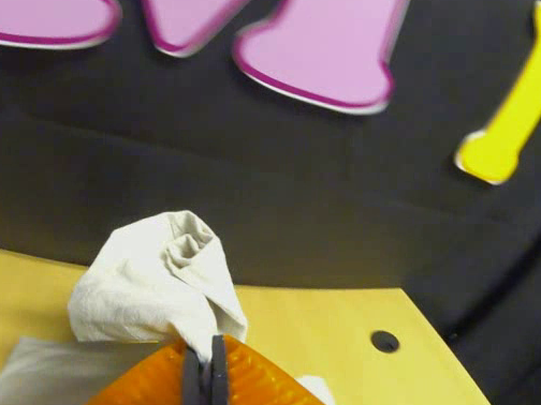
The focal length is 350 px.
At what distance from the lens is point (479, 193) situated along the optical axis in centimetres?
44.7

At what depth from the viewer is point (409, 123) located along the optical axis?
0.326m

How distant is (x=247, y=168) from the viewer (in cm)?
31.6

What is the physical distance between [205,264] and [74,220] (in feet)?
0.763

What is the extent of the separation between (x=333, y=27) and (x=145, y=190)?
0.235 meters

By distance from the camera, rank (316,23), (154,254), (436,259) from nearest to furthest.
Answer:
1. (154,254)
2. (316,23)
3. (436,259)

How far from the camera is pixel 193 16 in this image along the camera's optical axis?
0.204 m

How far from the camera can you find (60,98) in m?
0.221

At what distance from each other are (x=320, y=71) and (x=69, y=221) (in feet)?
0.994

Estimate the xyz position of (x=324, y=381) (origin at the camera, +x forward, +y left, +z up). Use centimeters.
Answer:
(38.5, -8.0, -26.0)

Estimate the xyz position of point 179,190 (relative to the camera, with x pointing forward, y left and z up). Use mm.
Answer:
(318, 86, 13)

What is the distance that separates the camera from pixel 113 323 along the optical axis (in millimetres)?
144

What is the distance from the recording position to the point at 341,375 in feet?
1.329

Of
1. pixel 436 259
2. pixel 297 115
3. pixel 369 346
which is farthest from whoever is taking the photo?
pixel 436 259

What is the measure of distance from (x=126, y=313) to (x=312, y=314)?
1.320 feet

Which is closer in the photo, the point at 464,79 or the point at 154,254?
the point at 154,254

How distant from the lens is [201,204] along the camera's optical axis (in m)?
0.337

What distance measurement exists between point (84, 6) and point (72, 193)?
0.660 feet

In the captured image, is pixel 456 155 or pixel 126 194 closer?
pixel 126 194

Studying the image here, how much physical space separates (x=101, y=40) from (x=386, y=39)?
0.759ft

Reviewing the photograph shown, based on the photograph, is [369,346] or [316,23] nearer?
[316,23]

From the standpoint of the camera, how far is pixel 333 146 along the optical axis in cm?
32.2

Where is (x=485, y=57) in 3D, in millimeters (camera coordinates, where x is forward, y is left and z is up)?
(294, -249, 173)
